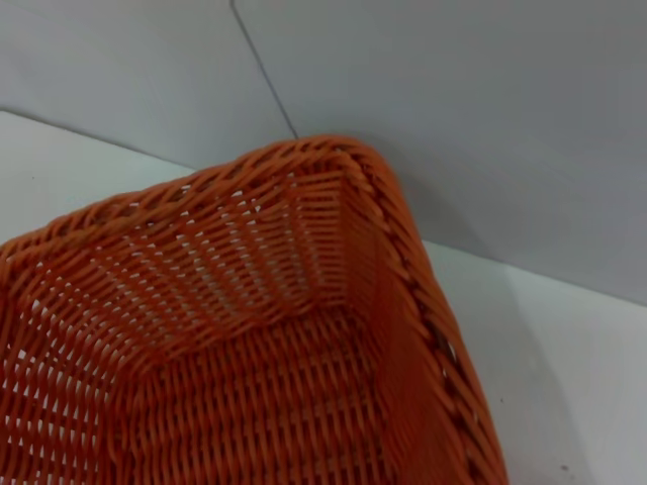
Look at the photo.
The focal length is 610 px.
How far back from the lens is the surface at (486, 69)? (Unit: centimeters) Roughly 20.4cm from the viewpoint.
Could you estimate how far the surface at (223, 385) is from the camera? (Unit: centimeters) Around 30.3cm.
Find the depth of the surface at (468, 346). (Unit: centimeters) The surface at (468, 346) sits about 28.4cm away.
Camera distance of the surface at (268, 460)? (Unit: centimeters) 27.0cm.
